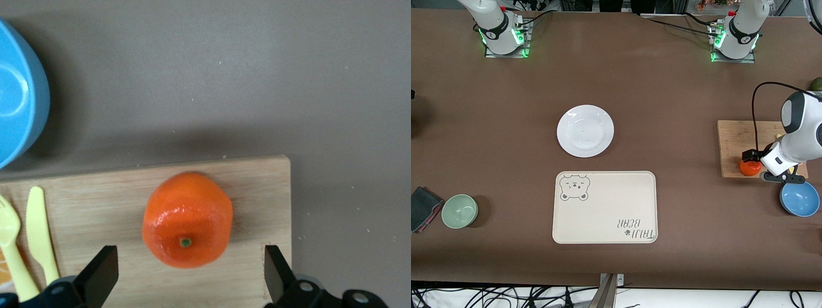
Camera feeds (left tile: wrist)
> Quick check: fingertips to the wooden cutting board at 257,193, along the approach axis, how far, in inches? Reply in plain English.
The remaining forward travel before the fingers are even with the wooden cutting board at 257,193 is 2.8 in.
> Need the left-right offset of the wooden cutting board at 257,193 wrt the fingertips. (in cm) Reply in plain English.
The lateral offset of the wooden cutting board at 257,193 from the gripper fingertips is 5.7 cm to the right.
